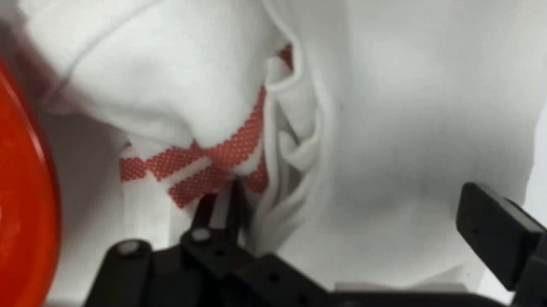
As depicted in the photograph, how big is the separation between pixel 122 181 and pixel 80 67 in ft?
0.19

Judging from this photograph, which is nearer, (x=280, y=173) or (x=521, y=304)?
(x=521, y=304)

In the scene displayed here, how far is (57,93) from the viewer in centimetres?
13.5

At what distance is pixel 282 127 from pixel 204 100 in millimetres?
29

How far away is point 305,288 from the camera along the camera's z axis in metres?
0.09

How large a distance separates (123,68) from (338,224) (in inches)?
4.00

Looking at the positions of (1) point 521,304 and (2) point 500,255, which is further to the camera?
(2) point 500,255

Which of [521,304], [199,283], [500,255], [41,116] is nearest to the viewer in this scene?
[521,304]

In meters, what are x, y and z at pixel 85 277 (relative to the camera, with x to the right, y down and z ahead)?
(-0.087, 0.057, 0.186)

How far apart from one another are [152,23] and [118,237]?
0.335 ft

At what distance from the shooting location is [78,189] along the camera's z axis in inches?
6.77

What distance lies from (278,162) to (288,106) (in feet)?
0.07

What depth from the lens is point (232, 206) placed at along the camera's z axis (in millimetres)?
138

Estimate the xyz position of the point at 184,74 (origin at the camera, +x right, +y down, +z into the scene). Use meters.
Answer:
(-0.029, -0.026, 0.129)

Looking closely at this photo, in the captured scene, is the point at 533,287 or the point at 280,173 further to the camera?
the point at 280,173

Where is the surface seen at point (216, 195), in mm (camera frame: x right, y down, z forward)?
(-20, 15, 141)

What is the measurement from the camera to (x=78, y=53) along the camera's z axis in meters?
0.12

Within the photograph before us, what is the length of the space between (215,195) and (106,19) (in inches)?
2.60

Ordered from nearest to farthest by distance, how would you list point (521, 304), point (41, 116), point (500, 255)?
1. point (521, 304)
2. point (500, 255)
3. point (41, 116)

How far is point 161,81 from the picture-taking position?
13.1cm

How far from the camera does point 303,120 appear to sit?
14.0cm

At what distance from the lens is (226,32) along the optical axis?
0.13m

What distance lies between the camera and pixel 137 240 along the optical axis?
10.9 cm
